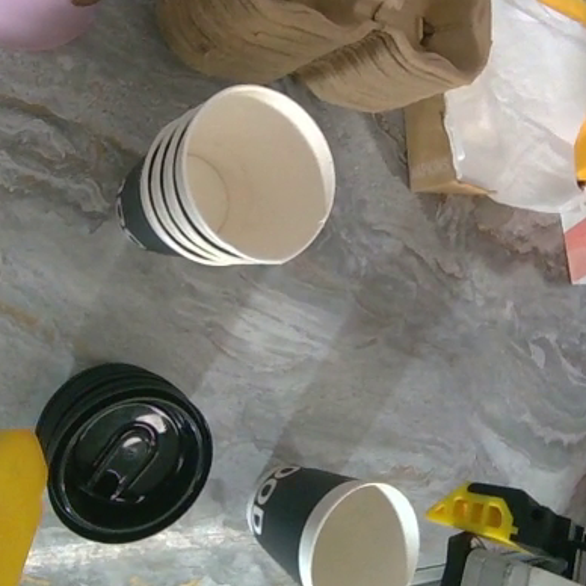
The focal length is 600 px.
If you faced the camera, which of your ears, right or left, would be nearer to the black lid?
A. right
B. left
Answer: A
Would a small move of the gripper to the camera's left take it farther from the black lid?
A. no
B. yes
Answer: A
